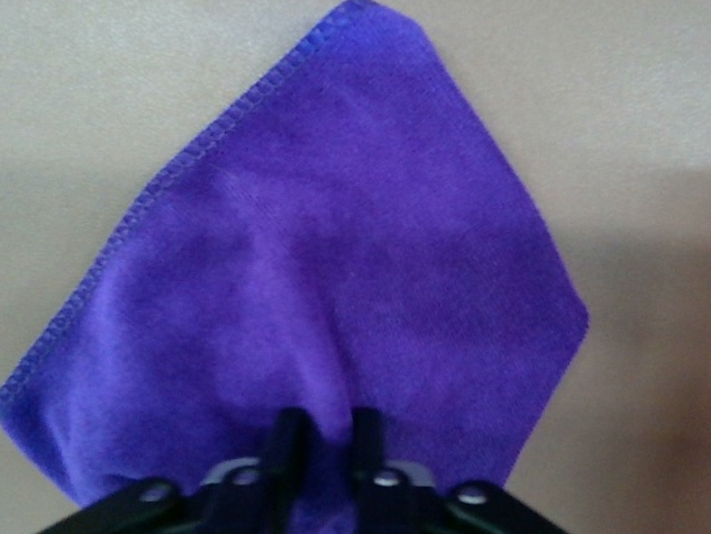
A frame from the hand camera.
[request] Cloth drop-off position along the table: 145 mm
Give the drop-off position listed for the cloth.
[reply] 145 mm
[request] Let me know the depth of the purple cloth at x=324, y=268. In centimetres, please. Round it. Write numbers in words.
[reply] fifteen centimetres
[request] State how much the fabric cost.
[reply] I can't tell the fabric's price from the photo.
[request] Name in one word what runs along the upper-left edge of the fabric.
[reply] Stitching
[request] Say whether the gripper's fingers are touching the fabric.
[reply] Yes, the gripper's fingers are pinching the fabric.
